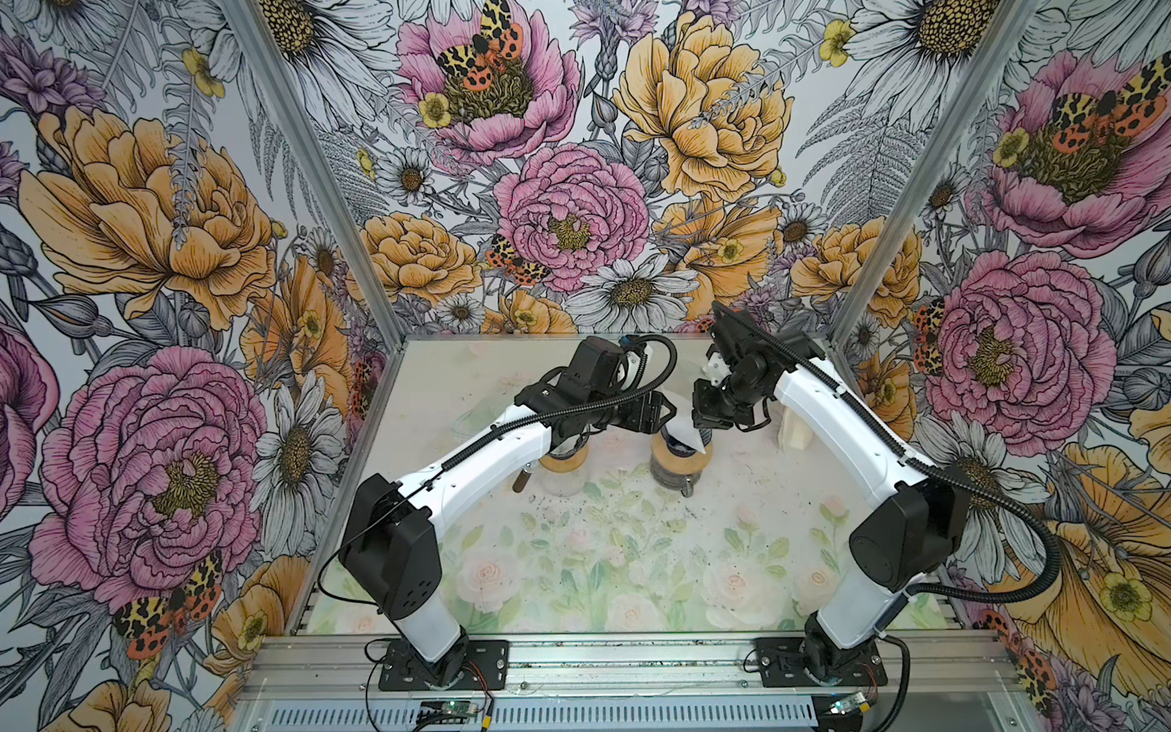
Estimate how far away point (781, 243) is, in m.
1.067
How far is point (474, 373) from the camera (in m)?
1.166
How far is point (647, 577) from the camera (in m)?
0.848
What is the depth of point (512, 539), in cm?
89.0
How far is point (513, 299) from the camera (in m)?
1.194
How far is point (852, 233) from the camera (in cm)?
105.2
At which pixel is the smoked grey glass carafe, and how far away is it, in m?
(670, 480), 0.940 m
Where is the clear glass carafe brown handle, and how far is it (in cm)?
(560, 484), 96.0 cm
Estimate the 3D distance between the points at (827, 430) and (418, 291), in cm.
100.1
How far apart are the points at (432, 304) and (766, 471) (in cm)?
90.2
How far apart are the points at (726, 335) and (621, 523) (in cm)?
43.9
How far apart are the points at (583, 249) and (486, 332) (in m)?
0.384
